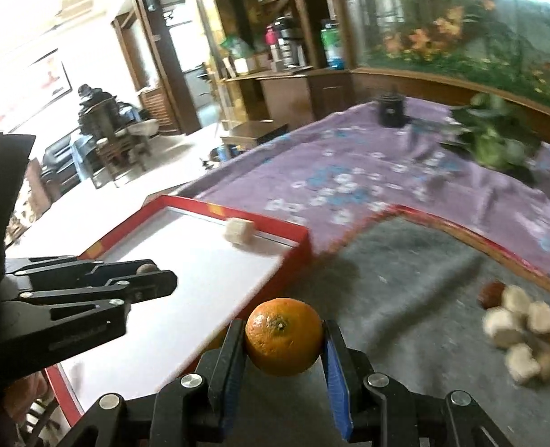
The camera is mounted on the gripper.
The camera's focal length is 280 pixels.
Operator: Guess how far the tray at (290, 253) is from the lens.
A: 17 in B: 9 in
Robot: B: 9 in
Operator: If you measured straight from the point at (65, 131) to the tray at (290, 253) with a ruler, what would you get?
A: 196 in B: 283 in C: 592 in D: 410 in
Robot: A: 196 in
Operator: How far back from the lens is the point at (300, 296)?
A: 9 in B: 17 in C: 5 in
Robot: A: 9 in
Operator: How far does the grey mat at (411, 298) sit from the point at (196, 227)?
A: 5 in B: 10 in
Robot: B: 10 in
